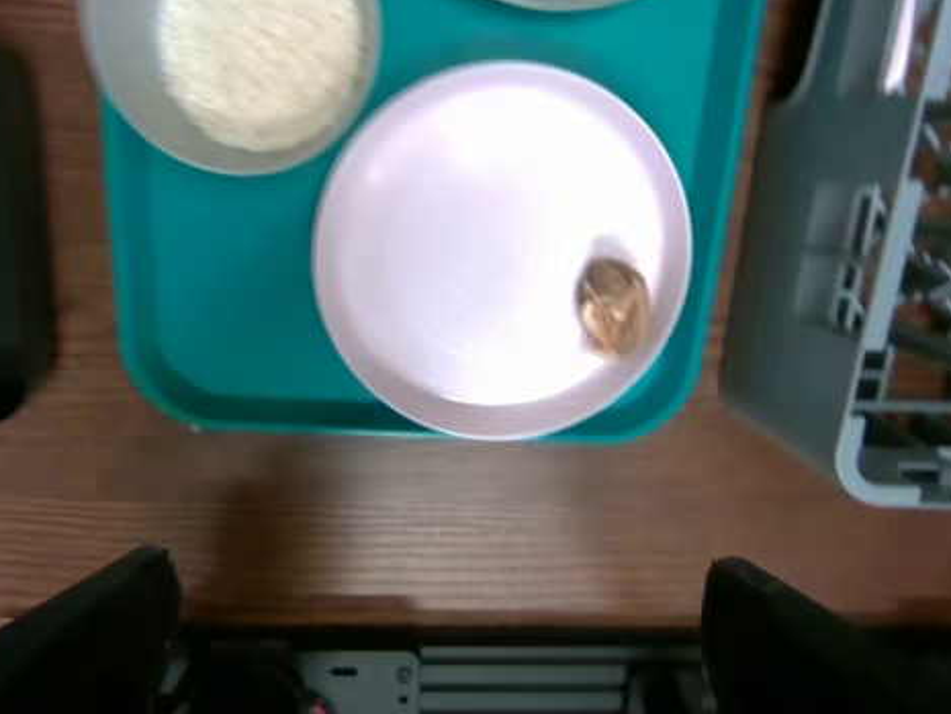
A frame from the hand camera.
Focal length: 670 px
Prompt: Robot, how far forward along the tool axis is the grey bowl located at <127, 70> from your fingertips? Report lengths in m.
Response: 0.241m

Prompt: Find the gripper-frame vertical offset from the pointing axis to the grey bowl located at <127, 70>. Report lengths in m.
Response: Up: 0.054m

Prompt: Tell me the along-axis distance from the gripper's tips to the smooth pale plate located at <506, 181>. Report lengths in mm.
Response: 264mm

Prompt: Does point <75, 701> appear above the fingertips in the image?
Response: No

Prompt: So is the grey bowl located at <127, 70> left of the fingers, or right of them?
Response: Left

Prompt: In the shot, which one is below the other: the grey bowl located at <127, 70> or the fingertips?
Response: The fingertips

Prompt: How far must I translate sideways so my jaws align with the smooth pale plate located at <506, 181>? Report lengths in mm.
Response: Right: 32mm

